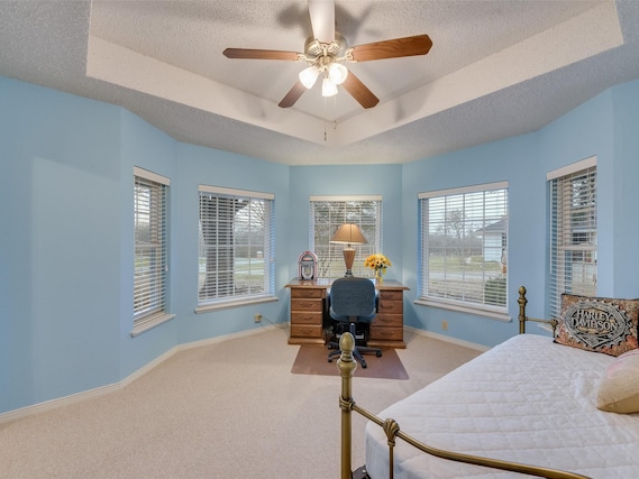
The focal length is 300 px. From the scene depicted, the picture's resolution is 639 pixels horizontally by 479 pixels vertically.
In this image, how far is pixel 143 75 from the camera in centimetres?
230

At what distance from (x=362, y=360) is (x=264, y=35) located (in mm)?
3014

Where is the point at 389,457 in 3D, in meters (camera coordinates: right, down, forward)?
(0.24, 0.76, 1.05)

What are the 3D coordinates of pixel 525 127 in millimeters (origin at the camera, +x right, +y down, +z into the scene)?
(2090, -1144, 3079)

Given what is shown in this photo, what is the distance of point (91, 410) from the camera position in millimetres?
2239

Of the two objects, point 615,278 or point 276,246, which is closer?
point 615,278

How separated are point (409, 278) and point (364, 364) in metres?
1.65

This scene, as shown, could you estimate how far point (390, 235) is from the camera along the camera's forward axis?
4.41 metres

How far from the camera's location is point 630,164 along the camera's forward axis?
7.26ft

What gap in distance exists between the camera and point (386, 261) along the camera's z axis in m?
3.95

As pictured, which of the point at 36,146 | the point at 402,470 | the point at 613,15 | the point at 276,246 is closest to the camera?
the point at 402,470

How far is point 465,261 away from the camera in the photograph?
3.89 metres

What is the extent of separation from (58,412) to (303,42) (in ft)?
10.9

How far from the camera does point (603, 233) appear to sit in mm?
2396

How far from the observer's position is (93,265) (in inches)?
95.4

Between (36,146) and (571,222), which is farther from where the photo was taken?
(571,222)

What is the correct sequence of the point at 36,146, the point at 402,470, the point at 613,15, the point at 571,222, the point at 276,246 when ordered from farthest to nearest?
the point at 276,246 → the point at 571,222 → the point at 36,146 → the point at 613,15 → the point at 402,470

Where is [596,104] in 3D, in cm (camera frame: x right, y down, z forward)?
(220, -107, 241)

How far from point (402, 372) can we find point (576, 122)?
2751 millimetres

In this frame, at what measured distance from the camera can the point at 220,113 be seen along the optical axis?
272 cm

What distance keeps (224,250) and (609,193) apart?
12.8 ft

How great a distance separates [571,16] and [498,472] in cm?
260
